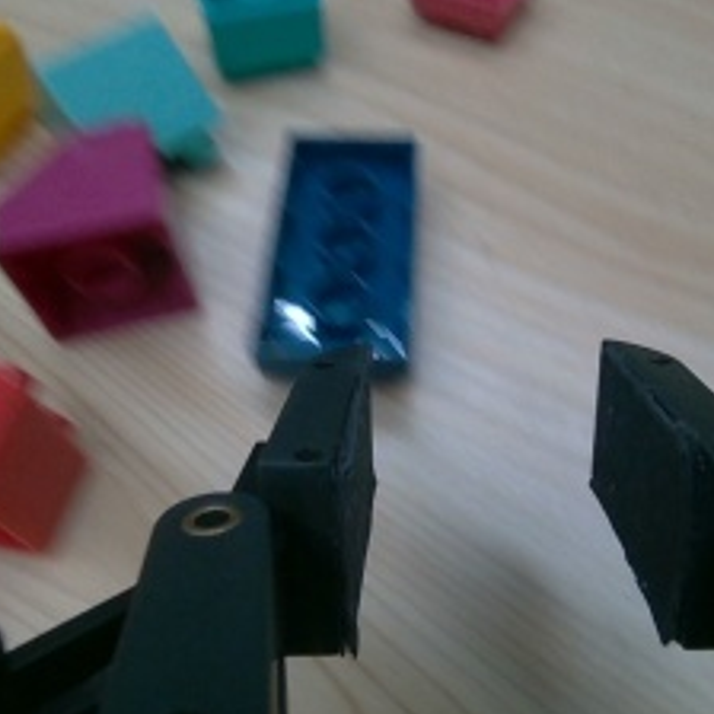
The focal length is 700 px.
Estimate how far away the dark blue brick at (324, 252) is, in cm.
15.2
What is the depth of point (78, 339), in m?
0.150
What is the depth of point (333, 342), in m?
0.140
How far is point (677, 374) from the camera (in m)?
0.085
